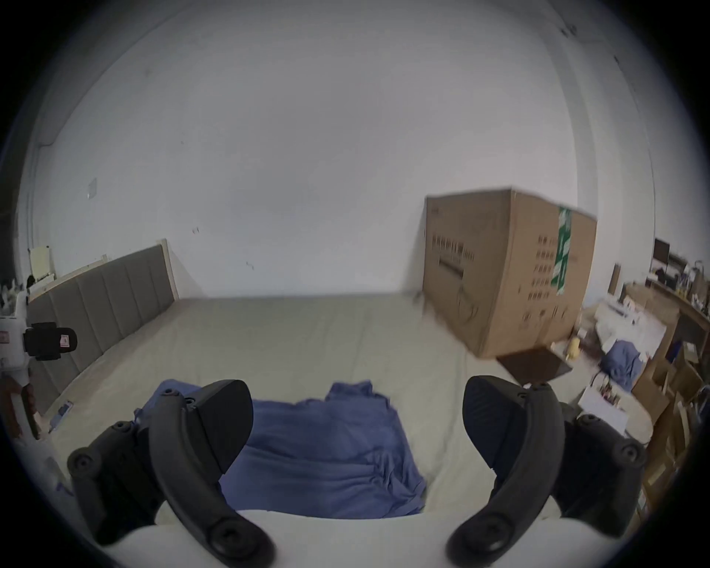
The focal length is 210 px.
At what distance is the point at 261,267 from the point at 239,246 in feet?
0.552

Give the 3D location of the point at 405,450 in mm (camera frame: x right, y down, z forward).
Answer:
(92, 304, 300)

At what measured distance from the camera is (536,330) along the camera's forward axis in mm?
525

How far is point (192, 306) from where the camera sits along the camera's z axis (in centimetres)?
93.0

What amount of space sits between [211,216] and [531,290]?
4.627 ft

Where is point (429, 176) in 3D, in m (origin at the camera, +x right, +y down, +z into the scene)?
(0.377, -0.547, 0.931)

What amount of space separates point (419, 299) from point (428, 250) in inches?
9.87

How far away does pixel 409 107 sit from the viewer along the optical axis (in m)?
0.795

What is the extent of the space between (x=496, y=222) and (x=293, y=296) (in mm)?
963

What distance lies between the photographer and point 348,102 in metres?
0.782

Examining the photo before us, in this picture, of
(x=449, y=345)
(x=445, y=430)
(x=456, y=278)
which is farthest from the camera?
(x=456, y=278)

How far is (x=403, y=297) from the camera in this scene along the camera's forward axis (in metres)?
1.039

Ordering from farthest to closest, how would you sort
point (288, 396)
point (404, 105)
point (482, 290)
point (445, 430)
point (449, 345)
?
point (404, 105), point (449, 345), point (482, 290), point (288, 396), point (445, 430)

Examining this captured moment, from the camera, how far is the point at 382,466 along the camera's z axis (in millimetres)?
277

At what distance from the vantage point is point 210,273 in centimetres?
102.1

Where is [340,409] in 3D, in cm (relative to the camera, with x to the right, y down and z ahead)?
(-2.9, 26.2, 39.4)

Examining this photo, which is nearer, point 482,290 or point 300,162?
point 482,290

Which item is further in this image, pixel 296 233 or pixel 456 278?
pixel 296 233

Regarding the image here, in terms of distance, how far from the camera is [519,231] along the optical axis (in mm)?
421

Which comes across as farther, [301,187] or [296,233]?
[296,233]

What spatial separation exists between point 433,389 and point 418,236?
2.542 ft

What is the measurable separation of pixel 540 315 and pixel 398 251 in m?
0.718

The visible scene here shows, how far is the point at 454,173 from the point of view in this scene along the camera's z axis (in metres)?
0.925
